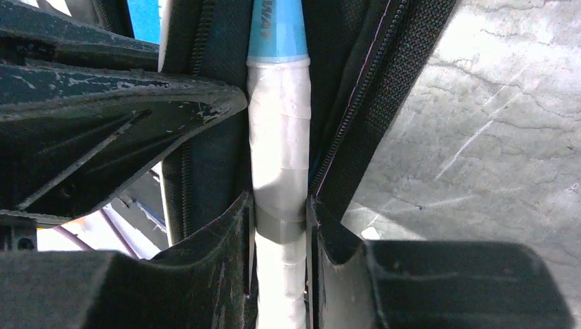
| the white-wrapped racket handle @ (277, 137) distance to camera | 11.6 cm |
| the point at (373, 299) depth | 3.3 cm |
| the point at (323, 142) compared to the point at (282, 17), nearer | The point at (282, 17) |
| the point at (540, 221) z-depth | 10.7 cm |
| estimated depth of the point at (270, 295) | 15.1 cm |
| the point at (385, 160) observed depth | 13.6 cm |
